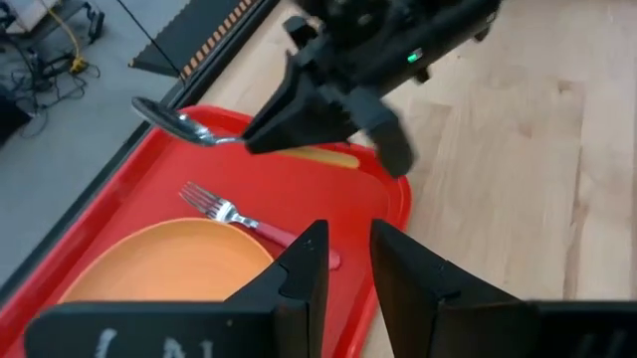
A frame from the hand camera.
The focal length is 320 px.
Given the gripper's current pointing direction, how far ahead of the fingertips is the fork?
25.6 cm

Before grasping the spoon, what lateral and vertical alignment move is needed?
left 10.5 cm; up 1.3 cm

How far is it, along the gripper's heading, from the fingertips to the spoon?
13.7 cm

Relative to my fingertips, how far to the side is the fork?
left 14.0 cm

